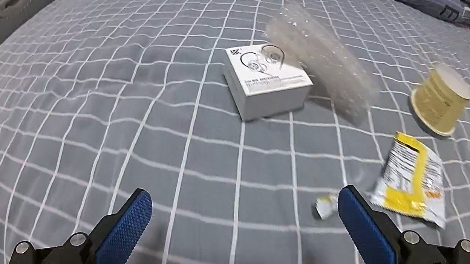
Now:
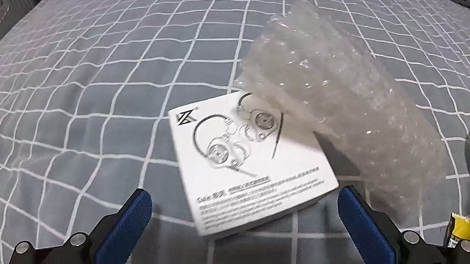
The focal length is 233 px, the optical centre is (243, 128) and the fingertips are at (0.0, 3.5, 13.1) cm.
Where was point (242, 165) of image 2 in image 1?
[265, 71]
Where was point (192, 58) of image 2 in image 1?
[223, 37]
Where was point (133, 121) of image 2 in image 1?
[189, 65]
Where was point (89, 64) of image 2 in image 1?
[144, 35]
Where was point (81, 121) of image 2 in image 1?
[145, 67]
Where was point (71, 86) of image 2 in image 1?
[133, 46]
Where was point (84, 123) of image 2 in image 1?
[147, 68]
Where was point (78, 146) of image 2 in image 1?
[143, 80]
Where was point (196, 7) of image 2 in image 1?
[220, 7]
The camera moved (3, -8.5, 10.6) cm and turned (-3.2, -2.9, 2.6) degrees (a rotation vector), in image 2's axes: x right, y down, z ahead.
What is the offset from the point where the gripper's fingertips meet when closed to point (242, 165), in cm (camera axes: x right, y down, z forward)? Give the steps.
Same point in image 1: (265, 71)
Lens distortion: small
Corrected for the turn = (265, 71) rotated by (3.2, 2.9, -2.6) degrees = (274, 55)
Disparity in y = 55 - 165 = -110 px
Pixels from centre = 55 - 128 = -73 px
Depth = (focal length · move down - pixels from centre · move ahead) / disparity = (233 · (-8.5) - (-73) · 10.6) / (-110) = (-1980.5 - (-773.8)) / (-110) = -1206.7 / (-110) = 11.0 cm
Right of the camera = (x - centre x) · depth / focal length = (242 - 243) · 11.0 / 233 = 0.0 cm
Down from the camera = (y - centre y) · depth / focal length = (165 - 128) · 11.0 / 233 = 1.7 cm
From the fingertips = (right, down, depth) - fingertips = (0.0, 1.7, 11.0) - (0.0, 3.5, 13.1) = (0.0, -1.8, -2.1) cm
Between the fingers? no
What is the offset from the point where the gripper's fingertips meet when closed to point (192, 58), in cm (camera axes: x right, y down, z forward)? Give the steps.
Same point in image 1: (223, 37)
Lens distortion: small
Corrected for the turn = (223, 37) rotated by (3.2, 2.9, -2.6) degrees = (230, 23)
Disparity in x = 230 - 192 = 38 px
Pixels from centre = 230 - 243 = -13 px
Depth = (focal length · move right - pixels from centre · move ahead) / disparity = (233 · 3 - (-13) · 10.6) / 38 = (699 - (-137.8)) / 38 = 836.8 / 38 = 22.0 cm
Right of the camera ≈ -5.1 cm
Down from the camera ≈ -7.0 cm
From the fingertips = (right, down, depth) - fingertips = (-5.1, -7.0, 22.0) - (0.0, 3.5, 13.1) = (-5.1, -10.5, 8.9) cm
Between the fingers? no
